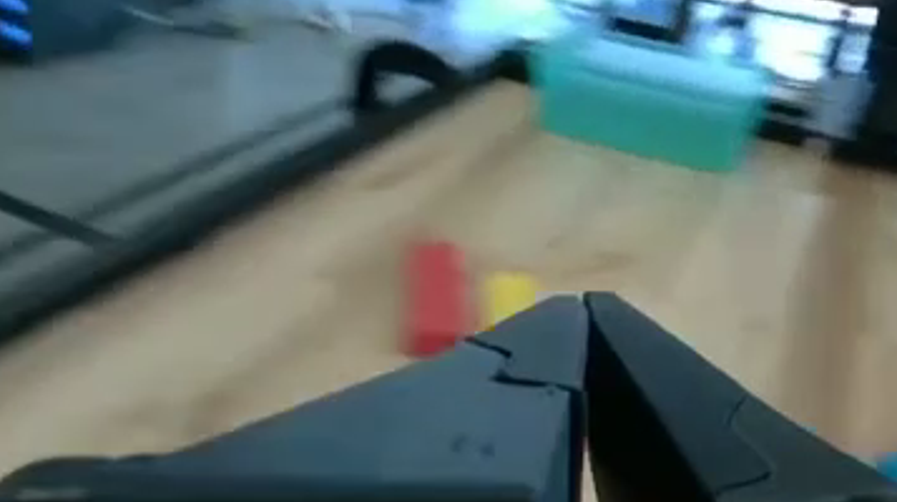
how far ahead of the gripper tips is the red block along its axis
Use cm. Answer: 30.5
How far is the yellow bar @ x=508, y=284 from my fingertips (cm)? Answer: 33.2
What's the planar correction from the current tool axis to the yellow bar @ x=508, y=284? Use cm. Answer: left by 0.8; down by 14.3
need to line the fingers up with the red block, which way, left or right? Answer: left
